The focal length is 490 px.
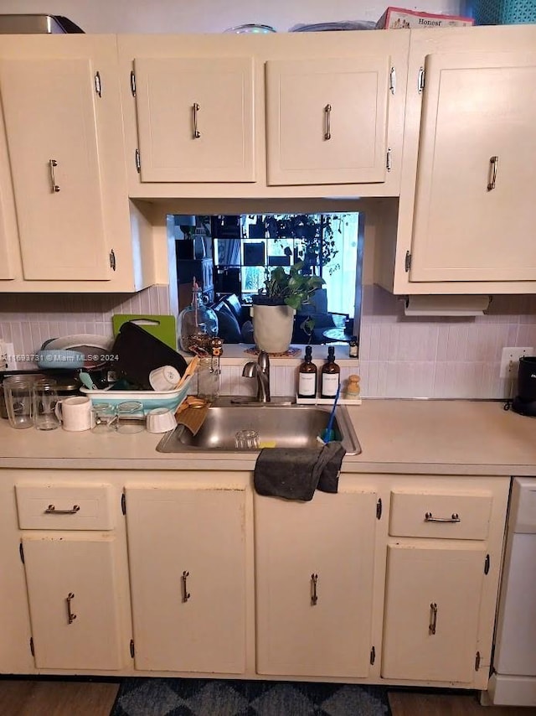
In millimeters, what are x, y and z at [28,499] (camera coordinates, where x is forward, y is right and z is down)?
(1455, -707, 416)

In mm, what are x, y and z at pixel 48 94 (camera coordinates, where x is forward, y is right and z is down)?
(1458, -647, -778)

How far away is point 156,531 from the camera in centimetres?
146

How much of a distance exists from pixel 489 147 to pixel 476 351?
0.74 metres

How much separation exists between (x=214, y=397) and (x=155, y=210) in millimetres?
738

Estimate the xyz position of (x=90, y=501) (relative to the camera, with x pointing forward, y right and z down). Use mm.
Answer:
(1452, -524, 423)

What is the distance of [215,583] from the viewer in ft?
4.91

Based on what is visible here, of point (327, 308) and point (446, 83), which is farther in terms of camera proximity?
point (327, 308)

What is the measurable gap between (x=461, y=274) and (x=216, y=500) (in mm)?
1015

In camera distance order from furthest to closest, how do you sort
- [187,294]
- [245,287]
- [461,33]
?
[245,287]
[187,294]
[461,33]

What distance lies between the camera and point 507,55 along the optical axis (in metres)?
1.39

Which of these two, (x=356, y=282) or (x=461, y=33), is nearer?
(x=461, y=33)

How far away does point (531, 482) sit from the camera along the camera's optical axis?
1.38 metres

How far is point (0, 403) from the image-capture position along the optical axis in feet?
5.64

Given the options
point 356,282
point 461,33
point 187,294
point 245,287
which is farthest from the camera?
point 245,287

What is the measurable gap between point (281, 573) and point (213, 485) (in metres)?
0.34

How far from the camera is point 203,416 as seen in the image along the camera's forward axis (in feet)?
5.66

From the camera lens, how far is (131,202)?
1.57m

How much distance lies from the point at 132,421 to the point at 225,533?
1.57 ft

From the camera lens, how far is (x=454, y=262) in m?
1.53

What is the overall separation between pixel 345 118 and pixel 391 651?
161 cm

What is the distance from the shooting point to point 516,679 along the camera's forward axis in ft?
4.98

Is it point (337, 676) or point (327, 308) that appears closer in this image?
point (337, 676)
